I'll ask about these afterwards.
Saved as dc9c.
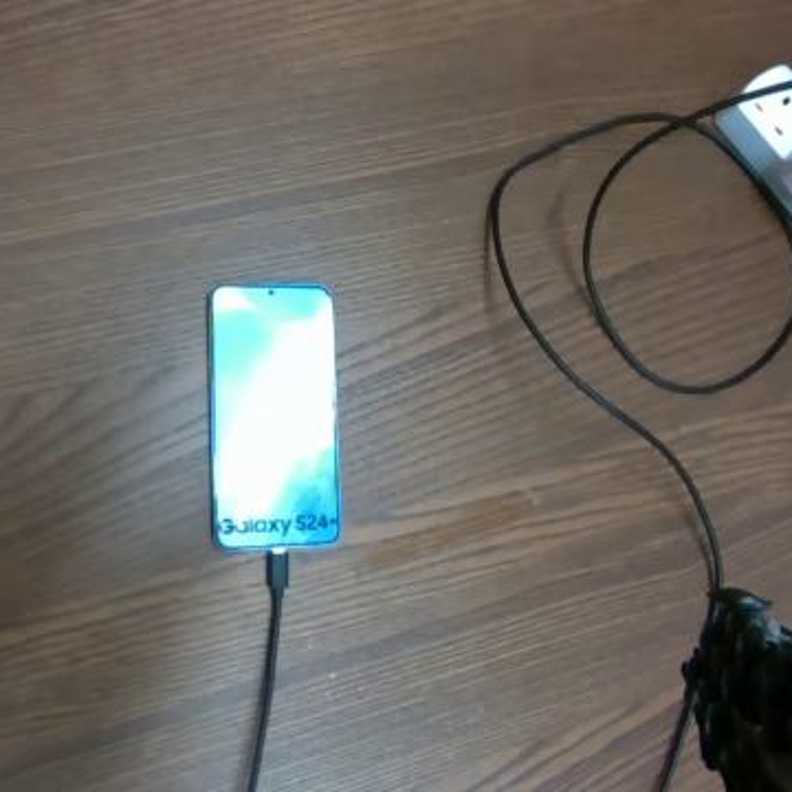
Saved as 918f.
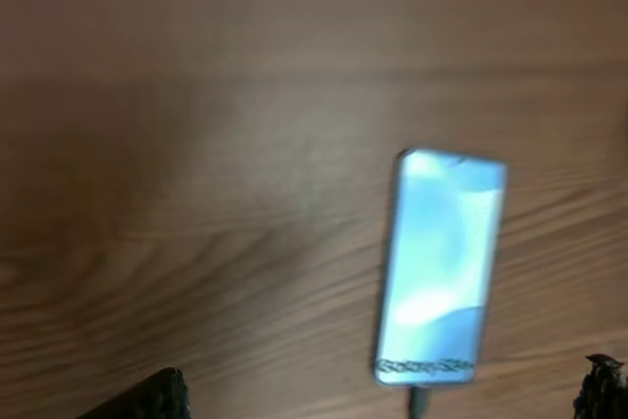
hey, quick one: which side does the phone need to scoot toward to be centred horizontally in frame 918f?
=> left
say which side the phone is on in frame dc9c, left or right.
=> left
